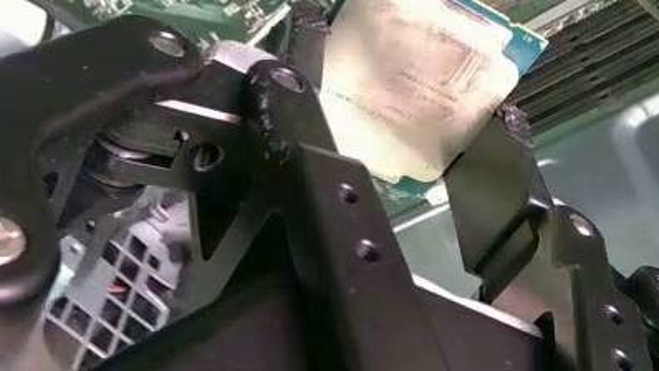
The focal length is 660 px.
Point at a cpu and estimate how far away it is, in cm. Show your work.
Pixel: (432, 77)
Opposite edges: (327, 31), (485, 121)
Apparent size = sqrt((485 - 327)**2 + (121 - 31)**2) = 182 px
Physical size ~ 4.1 cm
Distance from the camera = focal length * physical size / apparent size = 660 * 4.1 / 182 = 14.9 cm
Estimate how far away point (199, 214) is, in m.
0.108
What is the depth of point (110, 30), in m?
0.099
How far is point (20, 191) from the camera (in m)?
0.065
